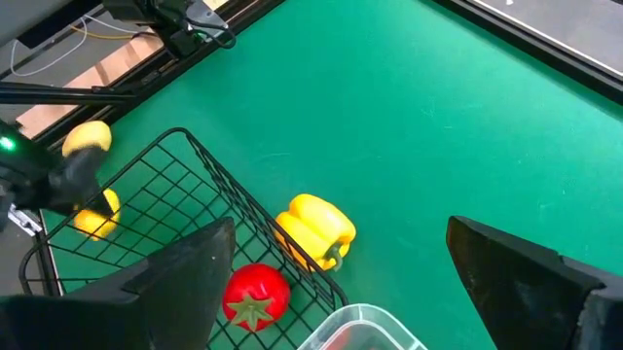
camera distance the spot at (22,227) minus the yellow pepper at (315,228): 6.5in.
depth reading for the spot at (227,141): 19.4in.
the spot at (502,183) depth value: 14.7in.
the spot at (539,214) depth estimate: 13.8in.
